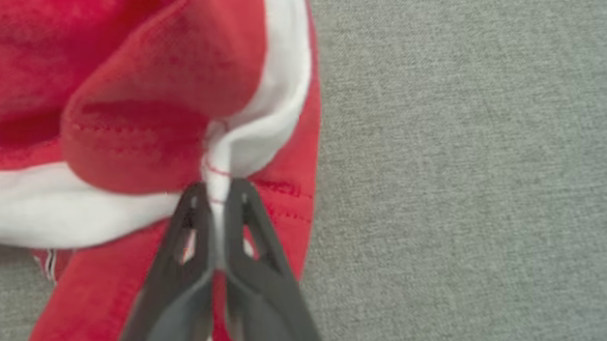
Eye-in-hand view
The real-world distance between the surface at (500, 201) and the surface at (528, 228) is approximately 0.010m.
Given the surface at (591, 80) and the surface at (450, 245), the farther one from the lens is the surface at (591, 80).
Measured from the camera, the farther of the surface at (4, 180) and the surface at (528, 228) is the surface at (528, 228).
From the camera's viewpoint, the closer of the surface at (362, 290) and the surface at (466, 28) is the surface at (362, 290).
